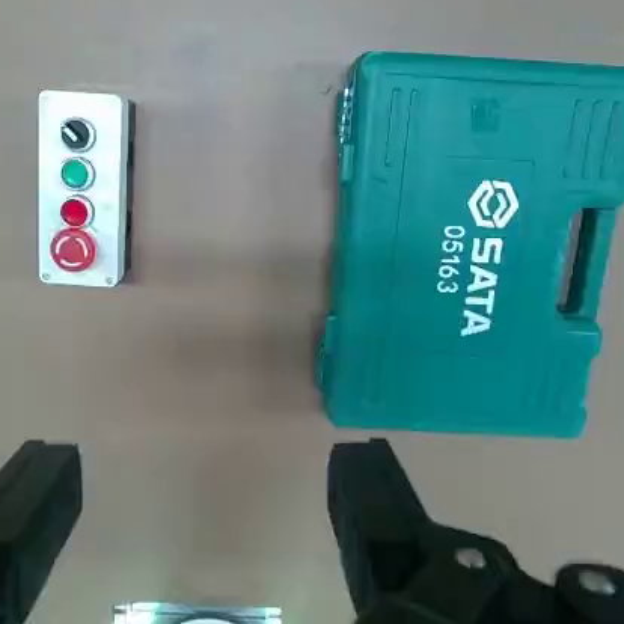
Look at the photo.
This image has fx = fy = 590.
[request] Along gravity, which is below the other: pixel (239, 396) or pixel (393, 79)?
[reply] pixel (239, 396)
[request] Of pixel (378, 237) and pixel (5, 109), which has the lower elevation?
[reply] pixel (5, 109)
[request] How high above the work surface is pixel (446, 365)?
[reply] 73 mm
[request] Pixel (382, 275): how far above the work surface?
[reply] 73 mm
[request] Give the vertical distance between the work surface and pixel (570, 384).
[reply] 73 mm
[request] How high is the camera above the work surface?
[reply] 580 mm
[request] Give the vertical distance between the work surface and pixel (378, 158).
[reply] 71 mm
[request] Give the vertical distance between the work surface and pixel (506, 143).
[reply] 71 mm
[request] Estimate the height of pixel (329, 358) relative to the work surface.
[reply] 58 mm
